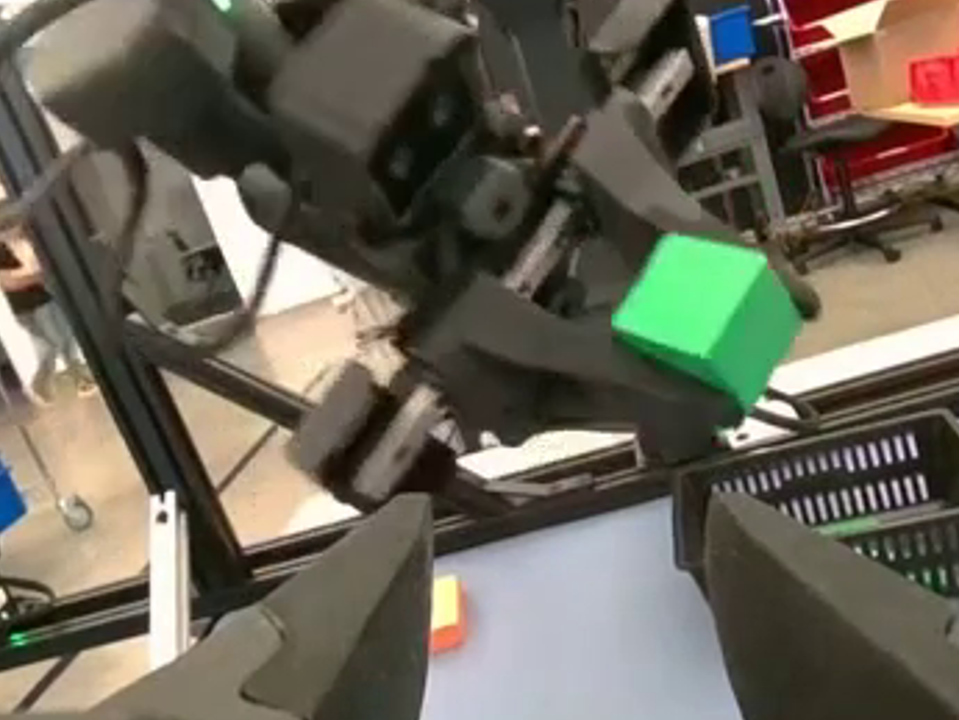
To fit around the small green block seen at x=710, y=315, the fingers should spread 39 mm.
